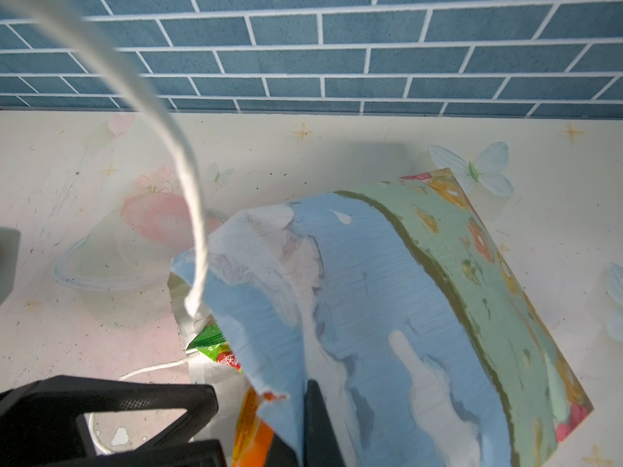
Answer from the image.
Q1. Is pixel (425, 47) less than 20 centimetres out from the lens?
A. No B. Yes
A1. A

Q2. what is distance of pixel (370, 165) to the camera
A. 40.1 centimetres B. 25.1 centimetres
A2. A

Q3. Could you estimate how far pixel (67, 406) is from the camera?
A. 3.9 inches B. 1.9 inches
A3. A

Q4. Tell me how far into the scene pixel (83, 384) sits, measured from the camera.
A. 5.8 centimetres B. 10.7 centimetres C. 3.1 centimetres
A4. B

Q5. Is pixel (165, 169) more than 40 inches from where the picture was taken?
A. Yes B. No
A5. B

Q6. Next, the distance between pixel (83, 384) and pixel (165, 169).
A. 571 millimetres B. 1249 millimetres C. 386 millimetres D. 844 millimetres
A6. C

